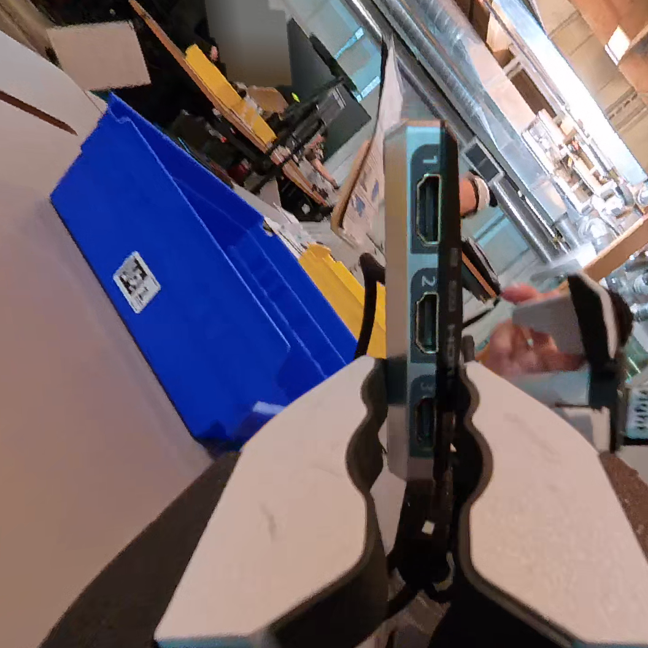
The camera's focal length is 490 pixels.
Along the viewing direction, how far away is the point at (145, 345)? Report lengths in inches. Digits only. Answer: 16.2
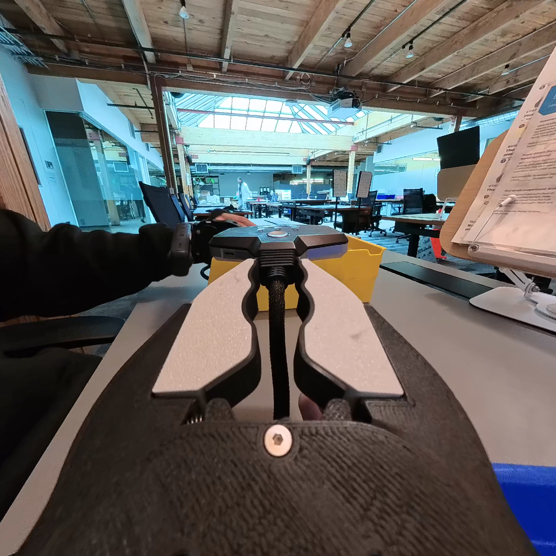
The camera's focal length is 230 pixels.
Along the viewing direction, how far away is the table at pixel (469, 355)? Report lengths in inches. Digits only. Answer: 11.1
